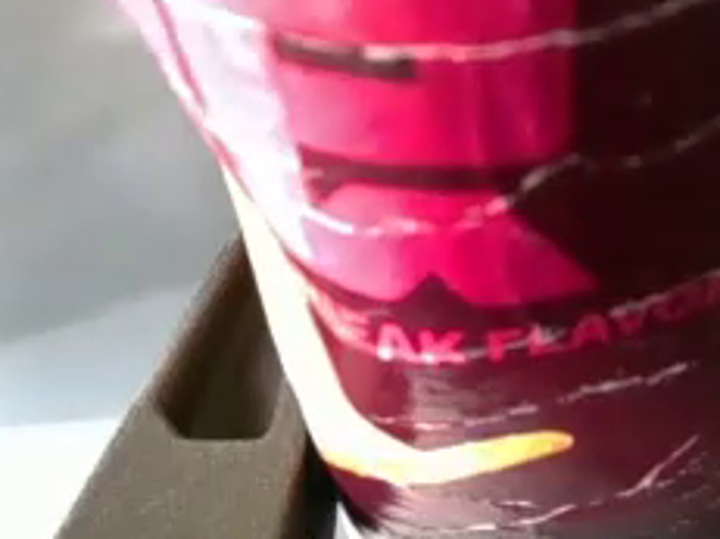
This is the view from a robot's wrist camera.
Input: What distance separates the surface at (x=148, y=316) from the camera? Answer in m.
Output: 0.248m
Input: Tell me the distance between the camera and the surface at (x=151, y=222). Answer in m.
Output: 0.262m
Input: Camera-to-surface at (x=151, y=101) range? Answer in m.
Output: 0.285m
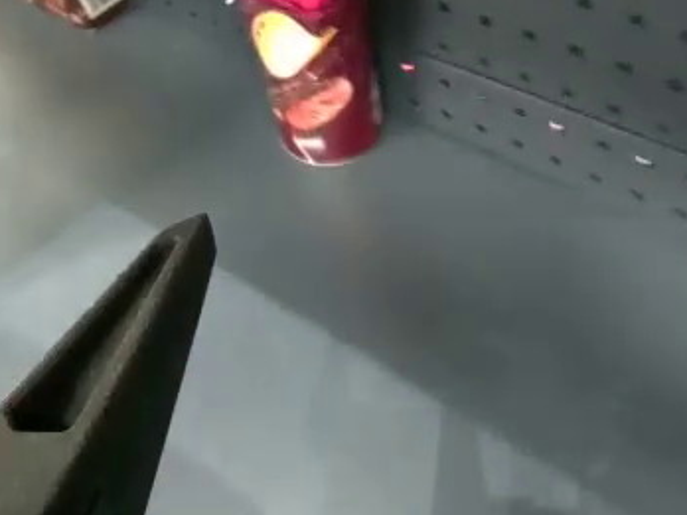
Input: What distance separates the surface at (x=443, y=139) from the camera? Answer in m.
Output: 0.405m
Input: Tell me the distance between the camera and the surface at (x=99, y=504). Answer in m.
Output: 0.082m
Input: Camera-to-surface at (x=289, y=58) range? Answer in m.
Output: 0.344m
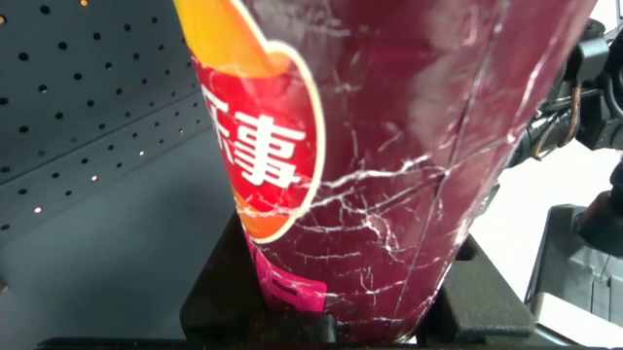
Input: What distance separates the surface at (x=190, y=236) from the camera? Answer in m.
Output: 0.274m
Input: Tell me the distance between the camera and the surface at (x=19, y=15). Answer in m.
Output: 0.182m
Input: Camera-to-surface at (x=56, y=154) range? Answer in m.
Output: 0.236m
